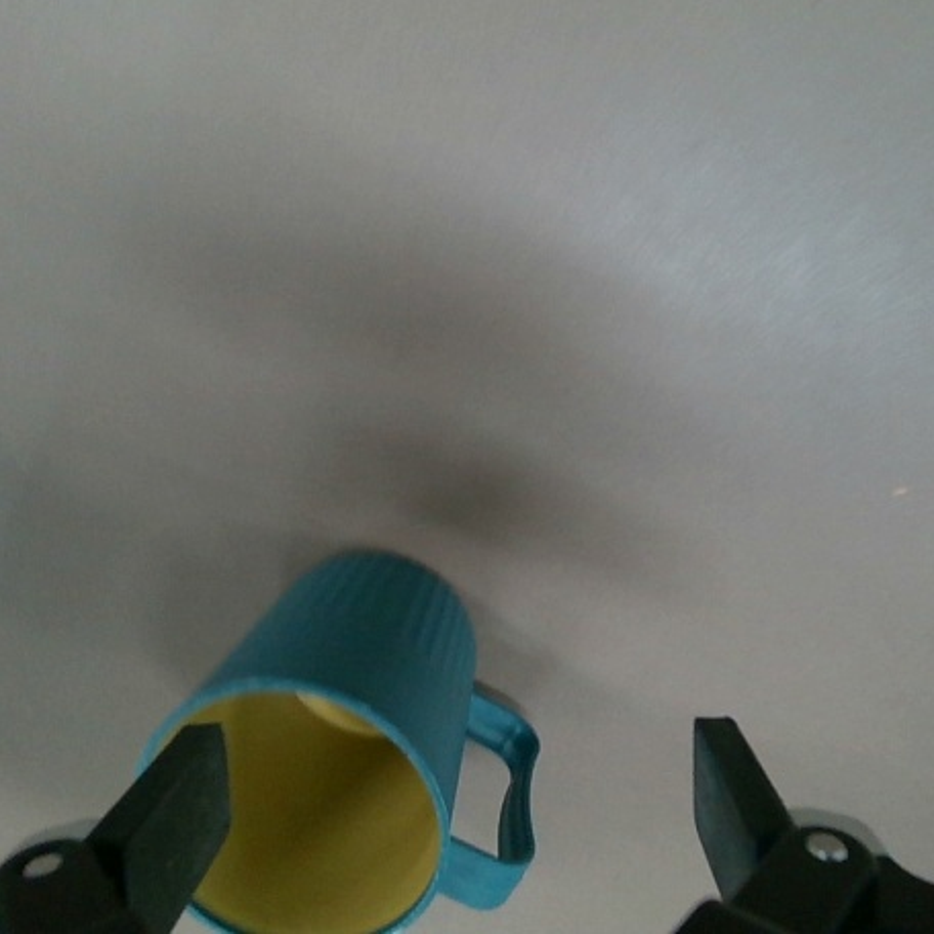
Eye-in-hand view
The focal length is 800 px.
Query: How far would the fingers have to move in a straight line to touch the handle at (x=478, y=877)? Reply in plain English.
Result: I estimate 4 inches.
Query: Is the cup at (x=355, y=656) on the gripper's line, within 2 inches?
Result: yes
